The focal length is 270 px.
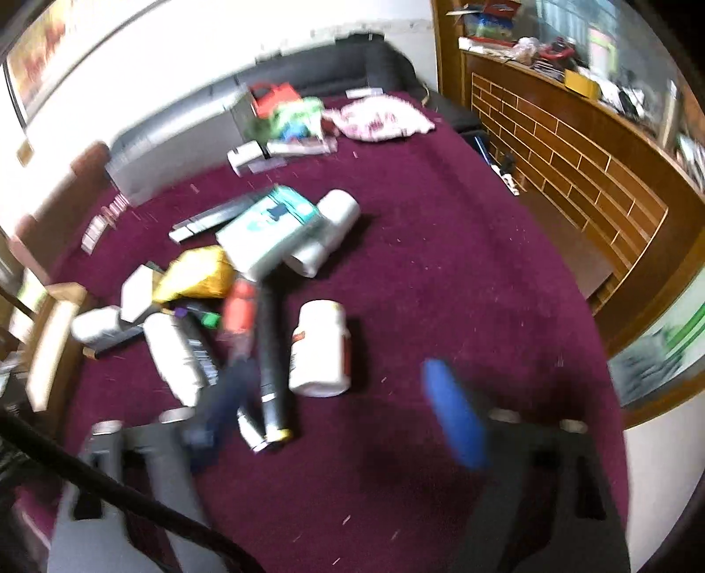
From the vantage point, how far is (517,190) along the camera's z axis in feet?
2.461

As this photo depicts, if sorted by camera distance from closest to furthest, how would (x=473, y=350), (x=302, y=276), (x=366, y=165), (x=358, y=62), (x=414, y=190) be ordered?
1. (x=473, y=350)
2. (x=302, y=276)
3. (x=414, y=190)
4. (x=366, y=165)
5. (x=358, y=62)

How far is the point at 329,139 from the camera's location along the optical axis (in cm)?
37.3

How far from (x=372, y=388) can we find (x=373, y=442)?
0.117 feet

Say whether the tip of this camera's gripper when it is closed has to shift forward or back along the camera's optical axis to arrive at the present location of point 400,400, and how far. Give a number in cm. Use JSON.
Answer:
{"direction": "forward", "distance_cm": 2.9}

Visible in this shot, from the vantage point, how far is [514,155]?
718 mm

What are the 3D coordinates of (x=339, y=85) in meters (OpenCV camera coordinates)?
(0.006, -1.029, 1.092)

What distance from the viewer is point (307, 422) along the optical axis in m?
0.161

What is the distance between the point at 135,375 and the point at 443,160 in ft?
1.371

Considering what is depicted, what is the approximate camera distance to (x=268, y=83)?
104.6 cm

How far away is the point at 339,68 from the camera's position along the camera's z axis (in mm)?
1032

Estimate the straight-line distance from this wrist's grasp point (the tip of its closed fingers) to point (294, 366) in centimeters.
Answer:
4.0

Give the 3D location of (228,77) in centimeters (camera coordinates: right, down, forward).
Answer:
(-57.5, -111.0, 101.6)

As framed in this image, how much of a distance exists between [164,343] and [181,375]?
35mm

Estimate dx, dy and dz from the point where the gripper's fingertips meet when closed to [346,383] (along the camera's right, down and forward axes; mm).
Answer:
(3, 18, 22)

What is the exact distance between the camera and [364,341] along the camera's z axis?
187 mm

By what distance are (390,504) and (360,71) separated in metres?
1.545

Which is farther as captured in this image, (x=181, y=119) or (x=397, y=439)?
(x=181, y=119)

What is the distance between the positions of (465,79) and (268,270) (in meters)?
1.320

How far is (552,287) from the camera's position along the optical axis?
174 millimetres

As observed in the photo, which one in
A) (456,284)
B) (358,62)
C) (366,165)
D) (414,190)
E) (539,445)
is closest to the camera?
(539,445)

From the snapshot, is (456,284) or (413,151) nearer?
(456,284)

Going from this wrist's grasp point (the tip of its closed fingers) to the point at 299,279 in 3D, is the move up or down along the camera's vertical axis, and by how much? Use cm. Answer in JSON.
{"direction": "up", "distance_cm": 4.5}

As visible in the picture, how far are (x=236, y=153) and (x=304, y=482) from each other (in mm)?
424

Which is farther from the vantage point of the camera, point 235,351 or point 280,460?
point 235,351

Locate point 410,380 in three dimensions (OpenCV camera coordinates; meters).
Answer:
(0.046, 0.058, 0.165)

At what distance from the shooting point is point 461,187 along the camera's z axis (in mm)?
258
